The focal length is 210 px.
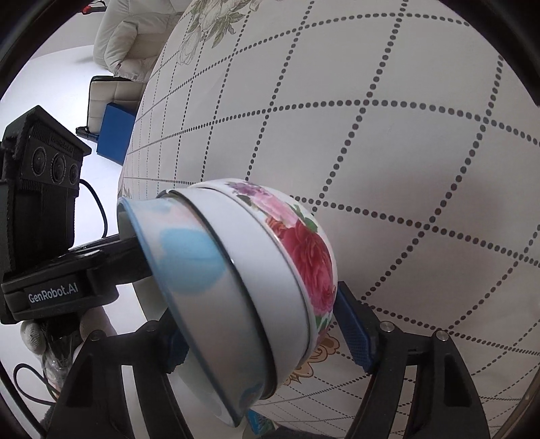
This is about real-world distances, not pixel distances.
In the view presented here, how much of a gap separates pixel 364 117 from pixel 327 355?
0.574 ft

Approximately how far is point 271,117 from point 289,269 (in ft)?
0.329

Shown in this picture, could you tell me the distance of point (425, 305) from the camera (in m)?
0.087

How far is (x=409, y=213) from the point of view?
84 millimetres

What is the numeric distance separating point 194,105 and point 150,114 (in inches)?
5.62

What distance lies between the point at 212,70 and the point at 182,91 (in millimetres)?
58

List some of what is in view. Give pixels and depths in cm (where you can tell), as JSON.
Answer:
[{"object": "blue-blotched bowl", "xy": [189, 257], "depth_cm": 5.4}, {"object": "rose-painted bowl", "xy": [304, 257], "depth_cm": 7.3}, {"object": "cream sofa", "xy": [128, 40]}]

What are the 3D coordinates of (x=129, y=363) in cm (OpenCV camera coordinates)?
(-5.2, 5.0, 5.2)

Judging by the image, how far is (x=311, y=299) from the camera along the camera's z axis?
0.070 m

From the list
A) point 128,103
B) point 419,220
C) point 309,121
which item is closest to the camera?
point 419,220

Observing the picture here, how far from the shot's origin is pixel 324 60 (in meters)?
0.085

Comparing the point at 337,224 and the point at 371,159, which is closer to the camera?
the point at 371,159

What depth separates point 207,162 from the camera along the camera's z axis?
0.585 ft

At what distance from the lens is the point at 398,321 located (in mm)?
100

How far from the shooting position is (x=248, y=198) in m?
0.077

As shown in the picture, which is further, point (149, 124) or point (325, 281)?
point (149, 124)

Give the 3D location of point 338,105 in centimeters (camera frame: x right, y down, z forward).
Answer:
(3.7, -6.5, 9.1)

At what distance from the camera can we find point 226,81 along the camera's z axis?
13.4cm
